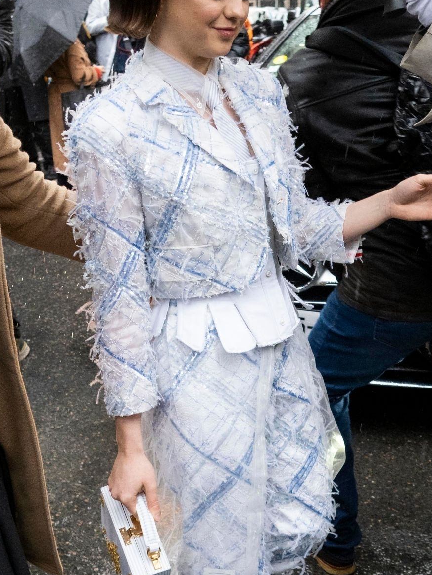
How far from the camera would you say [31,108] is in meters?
7.87

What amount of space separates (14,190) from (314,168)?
96 centimetres

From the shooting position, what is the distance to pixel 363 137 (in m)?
2.42

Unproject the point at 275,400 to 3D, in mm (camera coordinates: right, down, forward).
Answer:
(140, 268, 2022)

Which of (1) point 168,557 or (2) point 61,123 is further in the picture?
(2) point 61,123

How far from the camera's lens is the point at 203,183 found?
1.85 meters

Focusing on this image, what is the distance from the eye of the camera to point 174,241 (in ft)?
6.11

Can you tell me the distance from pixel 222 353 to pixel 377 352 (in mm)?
873

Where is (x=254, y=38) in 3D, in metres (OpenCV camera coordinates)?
(0.70, -4.55, 15.88)

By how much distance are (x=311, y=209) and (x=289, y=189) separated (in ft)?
0.42

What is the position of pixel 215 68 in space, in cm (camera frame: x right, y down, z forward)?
(0, -51, 204)

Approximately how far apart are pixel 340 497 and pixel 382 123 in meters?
1.25

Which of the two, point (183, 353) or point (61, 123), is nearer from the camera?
point (183, 353)

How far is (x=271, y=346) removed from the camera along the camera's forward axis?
1.97 metres

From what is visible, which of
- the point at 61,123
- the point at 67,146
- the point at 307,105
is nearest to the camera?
the point at 67,146

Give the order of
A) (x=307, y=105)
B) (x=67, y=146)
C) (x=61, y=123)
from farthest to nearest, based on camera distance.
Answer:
(x=61, y=123) > (x=307, y=105) > (x=67, y=146)

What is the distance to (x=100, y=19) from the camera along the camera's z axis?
968 centimetres

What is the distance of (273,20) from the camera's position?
64.5ft

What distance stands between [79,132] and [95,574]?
5.87ft

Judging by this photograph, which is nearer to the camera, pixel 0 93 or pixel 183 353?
pixel 183 353

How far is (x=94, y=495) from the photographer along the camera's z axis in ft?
11.6

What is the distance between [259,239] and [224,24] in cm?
47

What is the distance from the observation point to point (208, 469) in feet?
6.26
